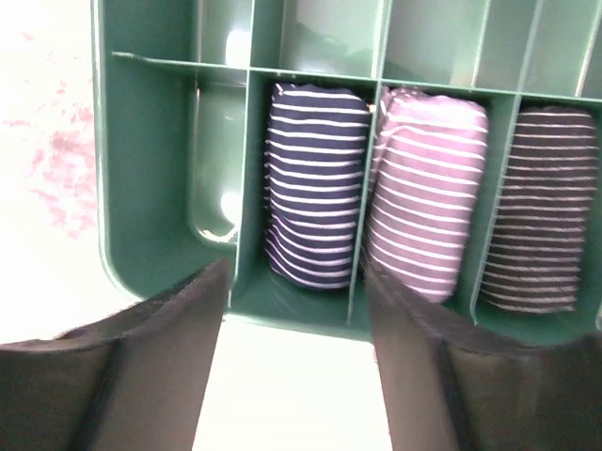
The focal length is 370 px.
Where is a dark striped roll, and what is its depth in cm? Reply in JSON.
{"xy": [550, 180], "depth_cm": 17.3}
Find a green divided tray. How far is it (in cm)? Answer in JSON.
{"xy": [172, 82], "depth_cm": 21.2}
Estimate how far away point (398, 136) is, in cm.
17.6
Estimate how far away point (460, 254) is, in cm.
18.8
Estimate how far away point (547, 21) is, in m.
0.208
